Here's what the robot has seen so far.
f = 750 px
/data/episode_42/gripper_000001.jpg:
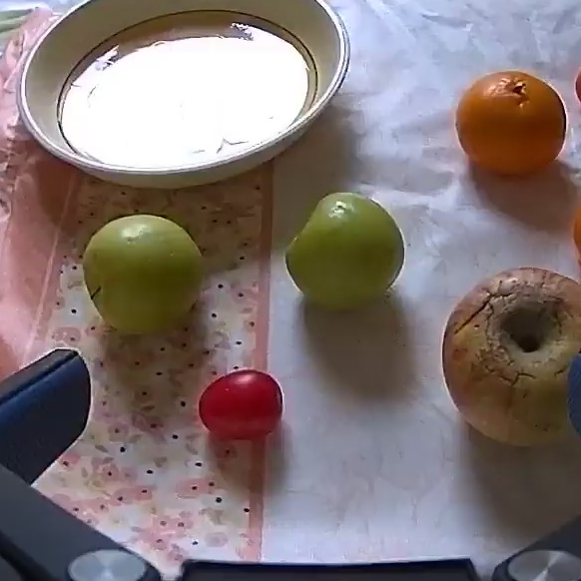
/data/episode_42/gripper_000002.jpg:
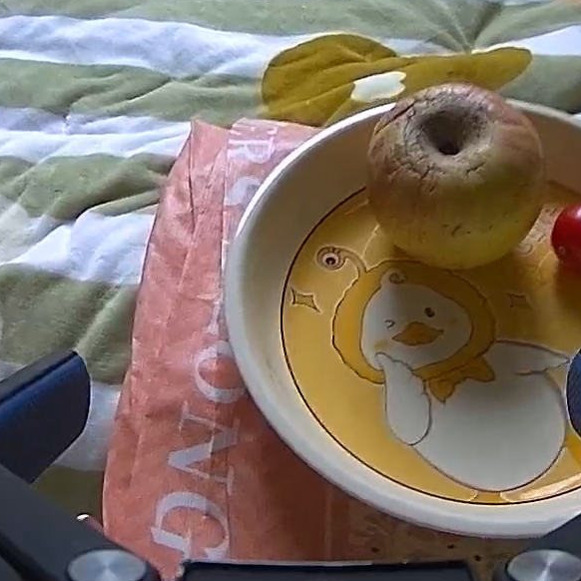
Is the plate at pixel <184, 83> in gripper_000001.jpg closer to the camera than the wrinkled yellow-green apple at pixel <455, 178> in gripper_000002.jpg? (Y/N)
N.
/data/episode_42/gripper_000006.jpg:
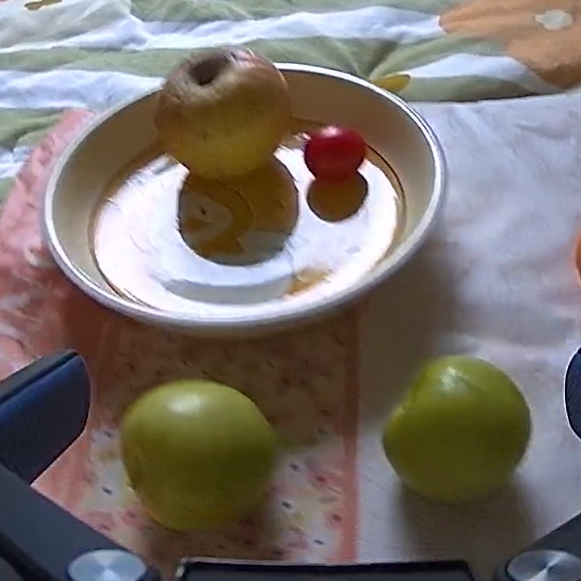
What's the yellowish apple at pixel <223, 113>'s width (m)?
0.071 metres.
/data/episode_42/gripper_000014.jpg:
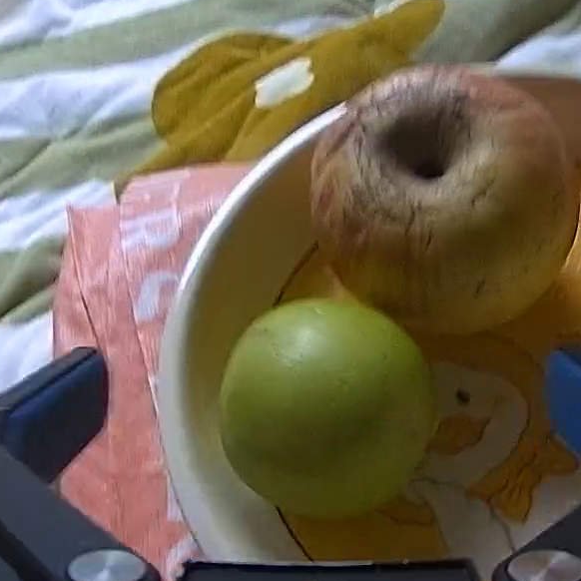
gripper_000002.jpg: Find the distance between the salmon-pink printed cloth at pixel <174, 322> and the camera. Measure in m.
0.282 metres.
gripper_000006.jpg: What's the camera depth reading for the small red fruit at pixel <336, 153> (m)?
0.386 metres.
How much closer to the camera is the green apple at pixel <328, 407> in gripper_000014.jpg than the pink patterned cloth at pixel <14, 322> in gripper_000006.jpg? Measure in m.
0.182 metres.
